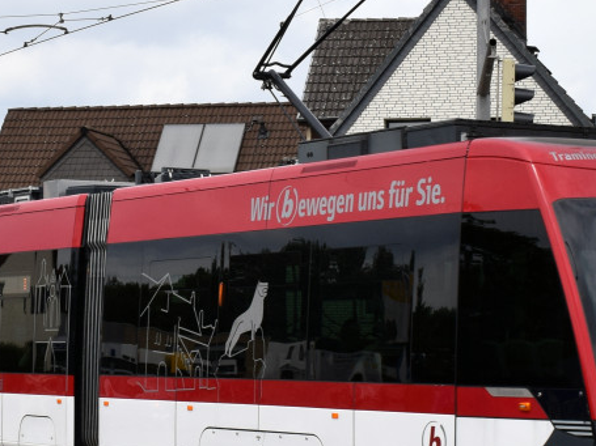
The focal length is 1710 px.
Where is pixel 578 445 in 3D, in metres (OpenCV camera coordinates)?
(2.15, 1.71, 13.27)

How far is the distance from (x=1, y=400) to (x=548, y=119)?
22795 mm

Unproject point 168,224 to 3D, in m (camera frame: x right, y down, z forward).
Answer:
(-1.39, 0.01, 18.23)

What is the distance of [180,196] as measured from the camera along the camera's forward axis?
18.2 m

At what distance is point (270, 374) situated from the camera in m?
16.4

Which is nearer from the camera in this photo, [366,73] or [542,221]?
[542,221]

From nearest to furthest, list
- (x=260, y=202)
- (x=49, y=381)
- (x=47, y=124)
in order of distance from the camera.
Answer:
(x=260, y=202), (x=49, y=381), (x=47, y=124)

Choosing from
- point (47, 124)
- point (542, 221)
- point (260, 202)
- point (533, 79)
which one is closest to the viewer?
point (542, 221)

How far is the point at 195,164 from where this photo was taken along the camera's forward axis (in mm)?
34454

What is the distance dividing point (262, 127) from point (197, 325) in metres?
33.1

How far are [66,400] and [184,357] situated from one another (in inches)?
104

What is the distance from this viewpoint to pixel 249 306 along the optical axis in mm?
16787

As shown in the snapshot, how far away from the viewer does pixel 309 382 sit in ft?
51.9

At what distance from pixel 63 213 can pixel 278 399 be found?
507cm

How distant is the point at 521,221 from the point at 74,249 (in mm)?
7473

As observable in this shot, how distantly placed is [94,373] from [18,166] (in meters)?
36.7

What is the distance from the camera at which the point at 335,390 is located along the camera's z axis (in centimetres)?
1548

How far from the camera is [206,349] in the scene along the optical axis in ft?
56.8

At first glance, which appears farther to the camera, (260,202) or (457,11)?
(457,11)

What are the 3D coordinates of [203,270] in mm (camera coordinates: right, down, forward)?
(-970, 484, 17523)

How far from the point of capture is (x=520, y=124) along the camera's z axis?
1502cm

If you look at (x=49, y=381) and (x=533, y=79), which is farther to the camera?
(x=533, y=79)

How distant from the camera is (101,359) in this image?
19.1 meters
